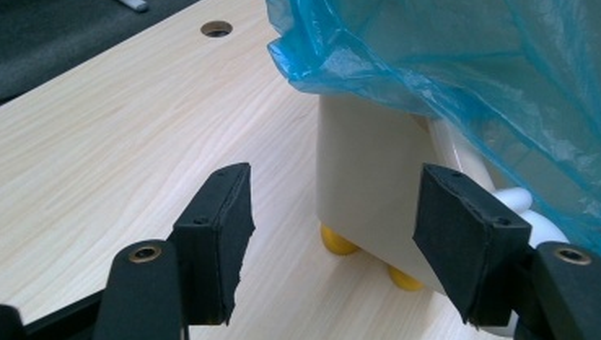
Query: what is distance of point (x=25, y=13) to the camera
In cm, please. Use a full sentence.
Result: The depth of point (x=25, y=13) is 172.1 cm.
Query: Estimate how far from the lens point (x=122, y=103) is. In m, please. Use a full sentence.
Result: Point (x=122, y=103) sits 0.449 m from the camera.
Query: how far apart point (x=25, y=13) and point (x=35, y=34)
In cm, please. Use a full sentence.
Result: The actual distance between point (x=25, y=13) and point (x=35, y=34) is close to 21.1 cm.
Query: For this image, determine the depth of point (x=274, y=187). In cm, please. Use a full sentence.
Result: The depth of point (x=274, y=187) is 37.8 cm.
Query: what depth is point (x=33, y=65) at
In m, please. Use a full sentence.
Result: From where the picture was taken, point (x=33, y=65) is about 1.483 m away.
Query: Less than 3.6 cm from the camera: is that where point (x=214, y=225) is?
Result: nope
